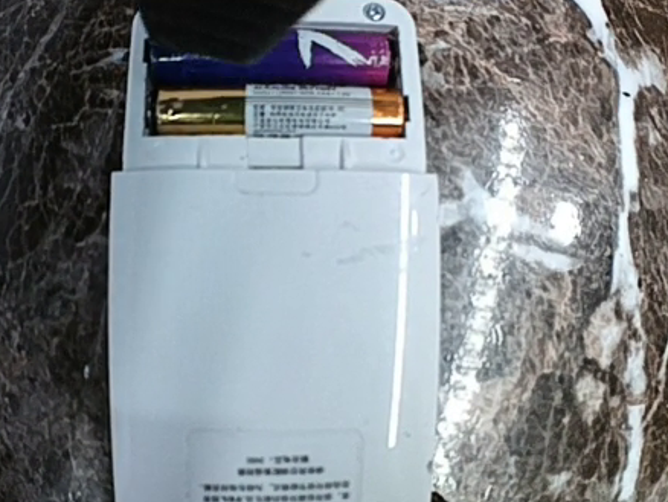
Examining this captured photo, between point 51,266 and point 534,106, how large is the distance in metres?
0.11

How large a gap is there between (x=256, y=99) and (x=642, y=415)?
11.0 cm

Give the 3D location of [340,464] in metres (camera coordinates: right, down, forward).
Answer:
(0.002, 0.034, 0.080)

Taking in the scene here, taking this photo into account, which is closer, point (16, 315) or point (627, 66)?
point (16, 315)

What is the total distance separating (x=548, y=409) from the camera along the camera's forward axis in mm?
103

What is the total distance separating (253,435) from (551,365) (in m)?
0.06

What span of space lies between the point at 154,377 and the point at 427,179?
0.06 m

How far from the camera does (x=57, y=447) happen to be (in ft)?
0.30

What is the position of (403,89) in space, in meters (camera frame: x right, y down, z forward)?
(0.013, -0.028, 0.088)

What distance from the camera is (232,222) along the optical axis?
8.0cm

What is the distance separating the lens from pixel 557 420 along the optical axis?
4.06 inches

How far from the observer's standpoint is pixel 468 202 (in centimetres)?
10.3

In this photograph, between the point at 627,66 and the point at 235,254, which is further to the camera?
the point at 627,66

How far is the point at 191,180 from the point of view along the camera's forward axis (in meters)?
0.08

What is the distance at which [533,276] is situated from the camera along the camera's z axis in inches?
4.10

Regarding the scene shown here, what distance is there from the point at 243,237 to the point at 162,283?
15 mm

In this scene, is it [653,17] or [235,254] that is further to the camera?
[653,17]

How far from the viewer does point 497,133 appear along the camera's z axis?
0.345 feet

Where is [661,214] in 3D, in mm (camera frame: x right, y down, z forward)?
(79, -8, 109)

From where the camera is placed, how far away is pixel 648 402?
0.11m
